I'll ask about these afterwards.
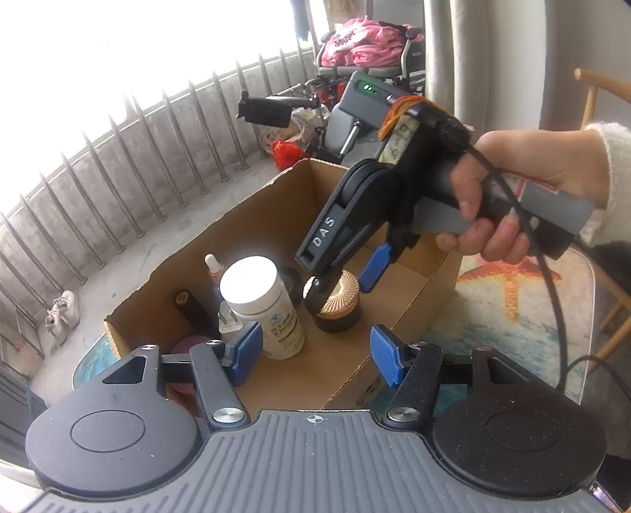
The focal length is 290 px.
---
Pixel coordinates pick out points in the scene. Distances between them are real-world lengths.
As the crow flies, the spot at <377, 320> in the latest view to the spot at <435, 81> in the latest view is 97.1 cm.
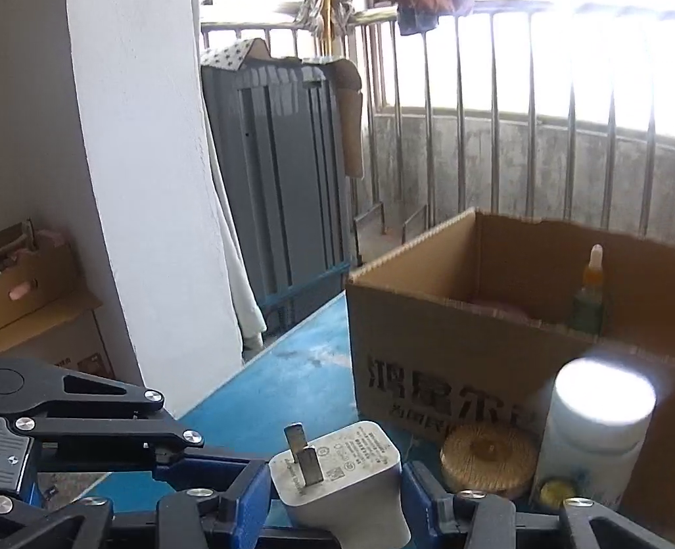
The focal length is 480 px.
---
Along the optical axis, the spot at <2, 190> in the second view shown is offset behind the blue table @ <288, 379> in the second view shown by 74.4 cm.
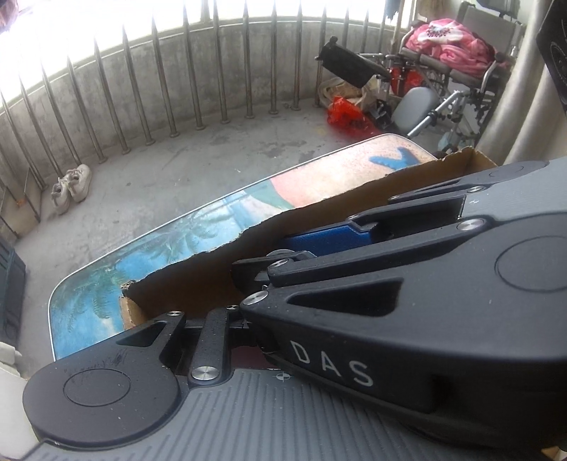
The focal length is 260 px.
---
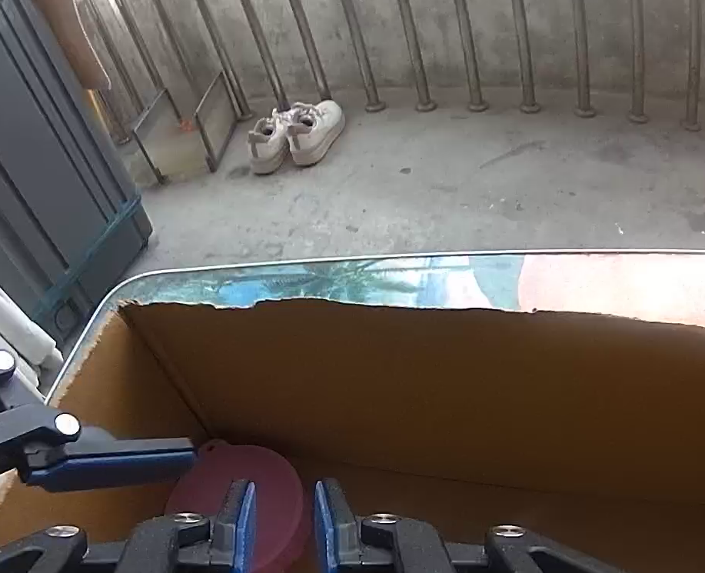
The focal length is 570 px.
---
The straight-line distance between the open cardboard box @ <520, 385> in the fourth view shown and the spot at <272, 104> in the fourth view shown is 170.8 cm.
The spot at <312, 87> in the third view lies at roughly 145.0 cm from the camera.
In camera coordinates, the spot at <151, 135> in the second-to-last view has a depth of 129.8 cm.
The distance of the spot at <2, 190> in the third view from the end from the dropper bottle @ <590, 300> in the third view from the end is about 147.0 cm.
